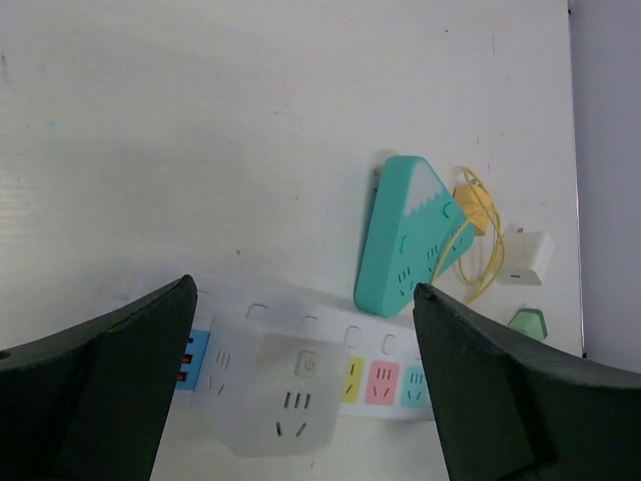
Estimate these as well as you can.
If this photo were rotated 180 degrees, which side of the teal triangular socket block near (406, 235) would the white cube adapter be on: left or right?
right
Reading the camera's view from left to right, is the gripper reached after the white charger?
no
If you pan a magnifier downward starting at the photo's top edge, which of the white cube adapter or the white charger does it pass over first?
the white charger
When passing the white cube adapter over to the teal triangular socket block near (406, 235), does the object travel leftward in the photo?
no
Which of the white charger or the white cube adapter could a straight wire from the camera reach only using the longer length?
the white charger
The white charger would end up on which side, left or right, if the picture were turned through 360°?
right
